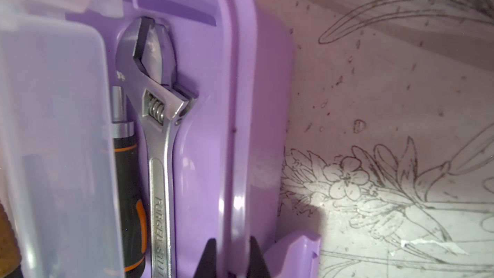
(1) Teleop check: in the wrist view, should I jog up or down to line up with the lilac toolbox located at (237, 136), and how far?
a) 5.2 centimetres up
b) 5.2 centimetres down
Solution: a) 5.2 centimetres up
